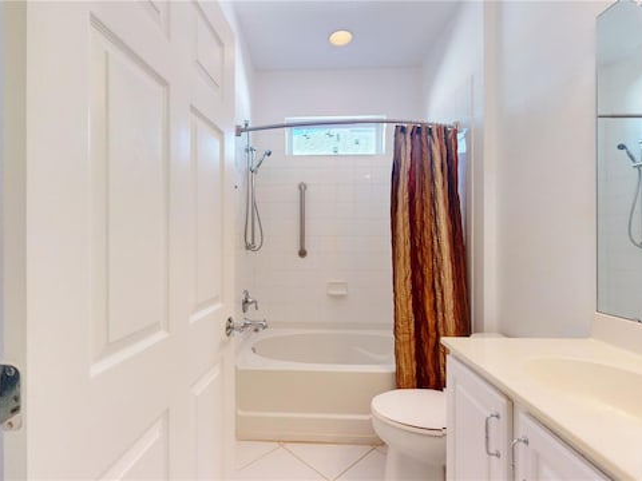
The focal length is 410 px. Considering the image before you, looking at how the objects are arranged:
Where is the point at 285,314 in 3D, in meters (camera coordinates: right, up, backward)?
(-0.29, -0.59, -3.25)

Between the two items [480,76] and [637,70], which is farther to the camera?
[480,76]

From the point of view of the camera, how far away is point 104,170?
26.0 inches

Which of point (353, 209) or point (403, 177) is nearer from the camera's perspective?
point (403, 177)

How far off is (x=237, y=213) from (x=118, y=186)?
2.12 m

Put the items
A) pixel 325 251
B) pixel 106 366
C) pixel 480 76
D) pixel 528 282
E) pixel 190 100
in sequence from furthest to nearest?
pixel 325 251, pixel 480 76, pixel 528 282, pixel 190 100, pixel 106 366

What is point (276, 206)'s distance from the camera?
3.29 metres

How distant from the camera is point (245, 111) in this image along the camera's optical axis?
2.95 metres

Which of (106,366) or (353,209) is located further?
(353,209)

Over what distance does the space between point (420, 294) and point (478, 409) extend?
1202mm

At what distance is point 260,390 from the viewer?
2.37 metres

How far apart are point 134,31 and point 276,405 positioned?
2.11 m

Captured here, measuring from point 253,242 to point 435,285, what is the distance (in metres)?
1.45

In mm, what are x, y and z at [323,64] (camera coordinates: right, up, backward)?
(8, 1403, -3279)

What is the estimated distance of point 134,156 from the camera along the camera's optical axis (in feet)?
2.47

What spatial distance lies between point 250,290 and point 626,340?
2379 mm

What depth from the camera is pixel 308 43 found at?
116 inches

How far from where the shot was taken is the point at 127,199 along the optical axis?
73cm

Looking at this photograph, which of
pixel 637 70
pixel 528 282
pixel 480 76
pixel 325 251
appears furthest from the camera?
pixel 325 251

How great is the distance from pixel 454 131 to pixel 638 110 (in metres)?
1.21

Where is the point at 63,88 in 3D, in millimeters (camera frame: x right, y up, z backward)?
(-352, 207, -538)

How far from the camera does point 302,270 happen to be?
10.7 feet

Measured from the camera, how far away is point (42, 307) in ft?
1.65
